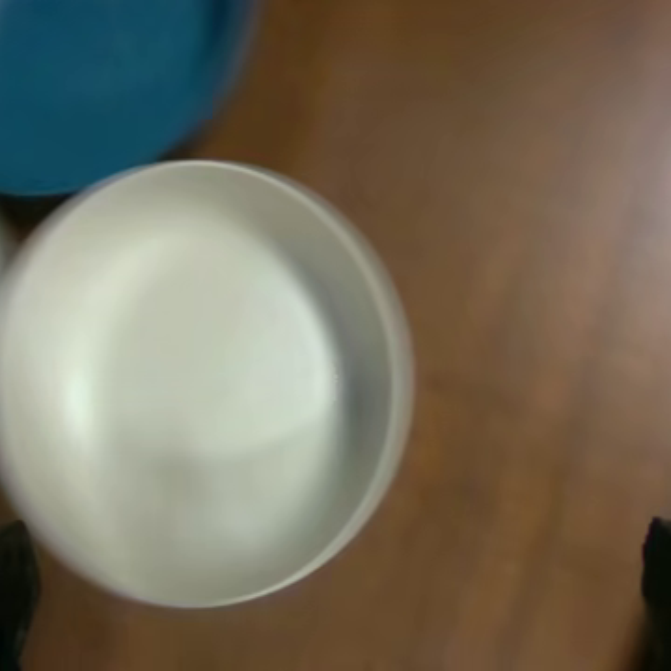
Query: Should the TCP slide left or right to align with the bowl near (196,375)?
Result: Left, no doubt.
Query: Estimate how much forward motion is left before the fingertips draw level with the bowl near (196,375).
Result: 20.9 centimetres or so.
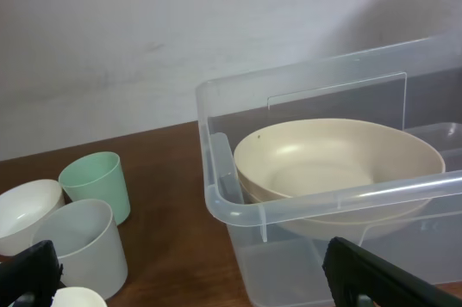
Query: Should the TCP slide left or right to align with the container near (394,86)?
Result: Right, no doubt.
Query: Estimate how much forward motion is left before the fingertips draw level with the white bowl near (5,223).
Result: 24.3 centimetres or so.
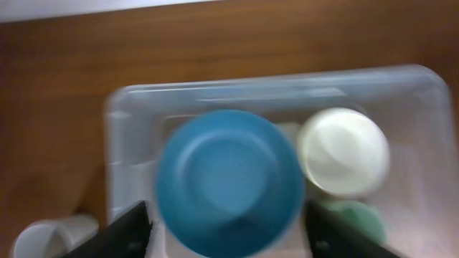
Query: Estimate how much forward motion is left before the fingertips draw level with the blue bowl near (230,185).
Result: 21.7 centimetres or so.
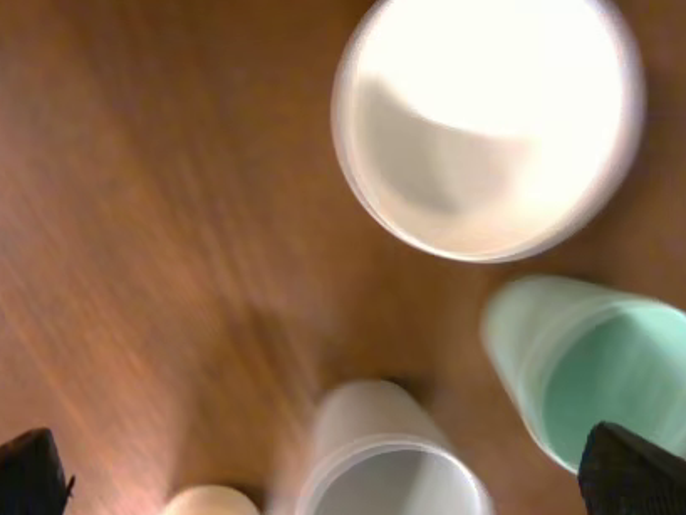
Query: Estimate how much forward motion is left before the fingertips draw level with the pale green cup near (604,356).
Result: 16.0 centimetres or so.
